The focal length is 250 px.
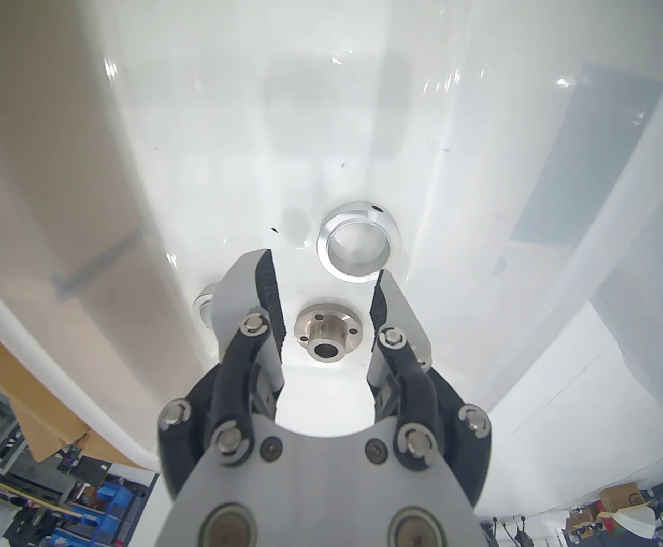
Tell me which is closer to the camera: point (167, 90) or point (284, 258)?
point (167, 90)

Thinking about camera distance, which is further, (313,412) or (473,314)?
(313,412)

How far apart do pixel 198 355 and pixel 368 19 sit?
0.889 ft

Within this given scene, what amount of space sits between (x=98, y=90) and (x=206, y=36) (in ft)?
0.212

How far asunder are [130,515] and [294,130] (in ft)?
19.544

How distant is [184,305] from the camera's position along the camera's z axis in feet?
0.672

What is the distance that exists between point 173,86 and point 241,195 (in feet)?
0.200

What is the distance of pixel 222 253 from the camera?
0.174 metres

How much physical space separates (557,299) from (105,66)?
1.018 ft

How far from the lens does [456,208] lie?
14.2cm

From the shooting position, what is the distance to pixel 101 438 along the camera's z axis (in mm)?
329

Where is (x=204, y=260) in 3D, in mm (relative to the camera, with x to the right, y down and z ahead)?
(-86, -12, 179)

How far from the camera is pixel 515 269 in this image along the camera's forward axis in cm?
16.0

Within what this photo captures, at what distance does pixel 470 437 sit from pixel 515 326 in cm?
16.6

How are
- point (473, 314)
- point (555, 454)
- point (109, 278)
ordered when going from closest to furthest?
point (109, 278)
point (473, 314)
point (555, 454)

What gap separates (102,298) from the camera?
0.441ft

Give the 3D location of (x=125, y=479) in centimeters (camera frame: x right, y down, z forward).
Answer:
(-316.7, 324.4, 363.1)

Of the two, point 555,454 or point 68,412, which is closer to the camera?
point 68,412

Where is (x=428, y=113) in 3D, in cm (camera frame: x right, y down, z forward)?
(5.1, -8.0, 11.7)

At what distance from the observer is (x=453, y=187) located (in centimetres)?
13.5

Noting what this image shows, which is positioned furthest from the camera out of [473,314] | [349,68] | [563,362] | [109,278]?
[563,362]

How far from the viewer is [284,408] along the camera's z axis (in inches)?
11.60

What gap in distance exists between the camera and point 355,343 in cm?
19.9
